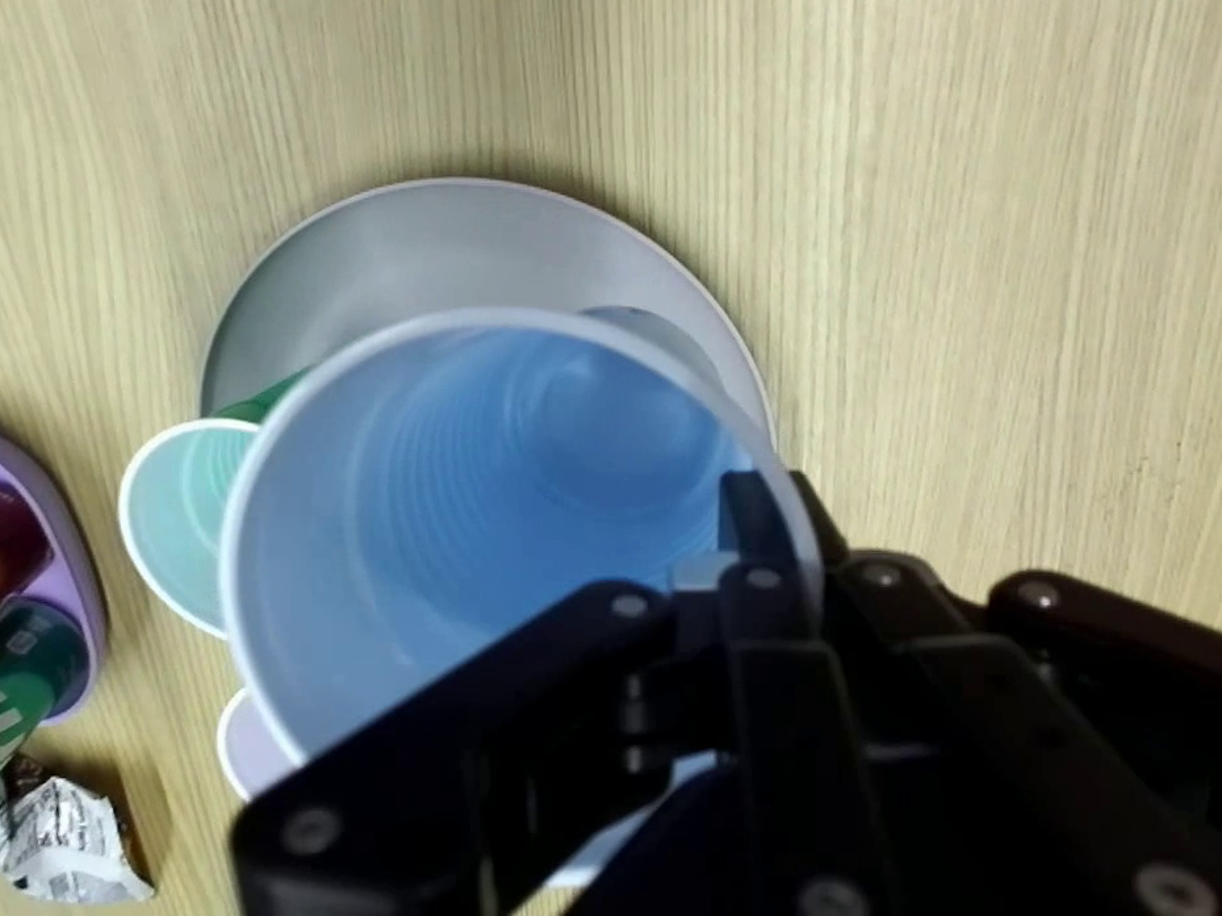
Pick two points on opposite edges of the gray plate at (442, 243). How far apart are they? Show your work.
Actual span ≈ 20.7 cm
Edge pixels: (236, 293), (721, 308)
Span in the image = √((721 - 236)² + (308 - 293)²) = 485 px
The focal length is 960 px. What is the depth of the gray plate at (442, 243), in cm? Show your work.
Distance = focal length × actual span / span in the image = 960 × 20.7 / 485 = 41.0 cm
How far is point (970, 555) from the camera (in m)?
0.45
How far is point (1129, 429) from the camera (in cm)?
41.0
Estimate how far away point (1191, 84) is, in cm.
35.1
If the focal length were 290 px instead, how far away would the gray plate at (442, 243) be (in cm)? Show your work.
Distance = focal length × actual span / span in the image = 290 × 20.7 / 485 = 12.4 cm
